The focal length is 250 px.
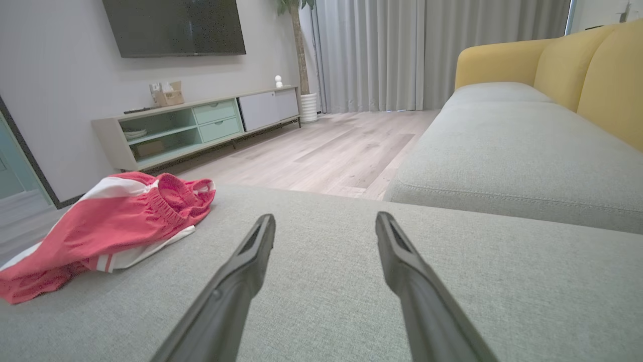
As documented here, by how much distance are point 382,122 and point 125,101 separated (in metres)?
2.40

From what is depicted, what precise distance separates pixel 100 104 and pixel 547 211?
8.094 feet

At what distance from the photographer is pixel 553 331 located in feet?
0.58

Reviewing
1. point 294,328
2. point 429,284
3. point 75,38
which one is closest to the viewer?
point 429,284

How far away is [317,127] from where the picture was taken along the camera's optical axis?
9.843ft

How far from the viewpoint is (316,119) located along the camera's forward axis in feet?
11.56

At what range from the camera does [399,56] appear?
3.15m

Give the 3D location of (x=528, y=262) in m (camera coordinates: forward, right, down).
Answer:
(0.242, 0.206, 0.061)

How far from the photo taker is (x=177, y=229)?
1.207ft

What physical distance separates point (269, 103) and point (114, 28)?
132.1 cm

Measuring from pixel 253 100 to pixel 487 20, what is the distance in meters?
2.67

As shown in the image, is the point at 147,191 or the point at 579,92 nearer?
the point at 147,191

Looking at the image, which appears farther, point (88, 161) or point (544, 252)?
point (88, 161)

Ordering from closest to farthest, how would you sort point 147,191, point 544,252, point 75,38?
1. point 544,252
2. point 147,191
3. point 75,38

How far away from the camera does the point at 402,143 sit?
201.5 centimetres

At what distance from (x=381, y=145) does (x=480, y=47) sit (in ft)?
4.37

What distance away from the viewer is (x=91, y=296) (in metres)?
0.29

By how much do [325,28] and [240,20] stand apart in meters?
1.41

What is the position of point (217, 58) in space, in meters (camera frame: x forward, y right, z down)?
(2.401, -1.023, -1.406)

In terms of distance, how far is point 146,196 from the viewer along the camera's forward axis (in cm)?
35.2

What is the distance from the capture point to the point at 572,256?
24.5cm

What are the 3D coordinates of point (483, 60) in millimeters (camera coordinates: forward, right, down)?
(2144, 1432, -1251)

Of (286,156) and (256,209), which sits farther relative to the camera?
(286,156)
